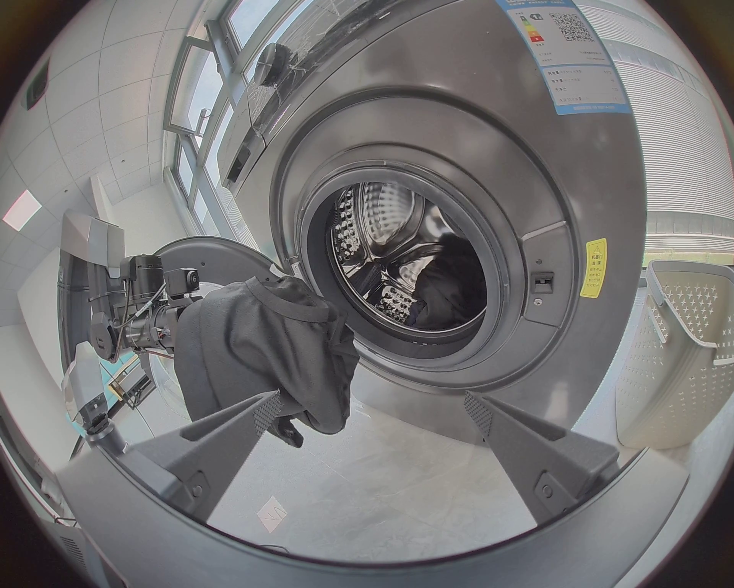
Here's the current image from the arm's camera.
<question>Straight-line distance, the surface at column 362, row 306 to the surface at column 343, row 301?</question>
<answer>A straight line from the surface at column 362, row 306 to the surface at column 343, row 301 would be 4.8 cm long.</answer>
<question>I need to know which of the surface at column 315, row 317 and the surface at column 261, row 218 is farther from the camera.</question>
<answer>Of the surface at column 315, row 317 and the surface at column 261, row 218, the more distant from the viewpoint is the surface at column 261, row 218.</answer>
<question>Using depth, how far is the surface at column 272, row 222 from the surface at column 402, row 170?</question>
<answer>The vector from the surface at column 272, row 222 to the surface at column 402, row 170 has a length of 25.9 cm.</answer>
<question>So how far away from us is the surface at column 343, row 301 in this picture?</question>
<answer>The surface at column 343, row 301 lies at roughly 40.2 cm from the camera.</answer>
